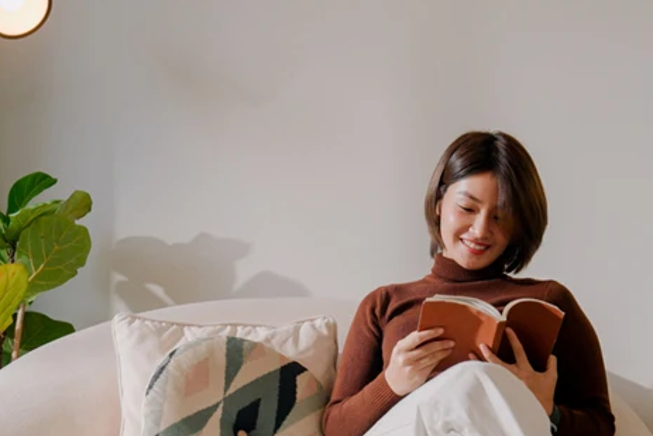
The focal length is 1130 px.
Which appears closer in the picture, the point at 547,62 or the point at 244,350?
the point at 244,350

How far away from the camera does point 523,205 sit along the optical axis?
1.99 metres

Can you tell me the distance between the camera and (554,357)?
185 centimetres

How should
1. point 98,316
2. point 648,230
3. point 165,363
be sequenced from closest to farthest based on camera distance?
point 165,363
point 648,230
point 98,316

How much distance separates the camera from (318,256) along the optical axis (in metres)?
2.52

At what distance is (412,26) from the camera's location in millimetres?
2491

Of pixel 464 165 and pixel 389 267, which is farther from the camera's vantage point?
pixel 389 267

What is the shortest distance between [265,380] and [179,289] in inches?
29.8

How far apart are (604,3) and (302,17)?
0.67m

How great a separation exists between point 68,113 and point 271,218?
2.01ft

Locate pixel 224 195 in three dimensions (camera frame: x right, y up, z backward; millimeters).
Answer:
(-235, 52, -2604)

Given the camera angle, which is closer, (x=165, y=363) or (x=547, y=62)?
(x=165, y=363)

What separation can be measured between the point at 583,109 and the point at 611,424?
738 mm

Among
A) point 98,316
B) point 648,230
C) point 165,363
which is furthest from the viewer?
point 98,316

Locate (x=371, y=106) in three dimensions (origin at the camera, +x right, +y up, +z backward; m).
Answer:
(0.10, 0.25, -2.51)

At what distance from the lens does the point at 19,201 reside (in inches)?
97.8

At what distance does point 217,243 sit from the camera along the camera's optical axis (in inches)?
103

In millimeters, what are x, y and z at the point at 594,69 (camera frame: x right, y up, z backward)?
(549, 304, -2346)

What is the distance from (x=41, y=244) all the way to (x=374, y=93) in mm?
795

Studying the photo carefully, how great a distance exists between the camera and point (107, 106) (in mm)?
2734

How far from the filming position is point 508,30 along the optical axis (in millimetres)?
2416

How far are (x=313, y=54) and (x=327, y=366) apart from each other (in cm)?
82

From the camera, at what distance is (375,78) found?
251cm
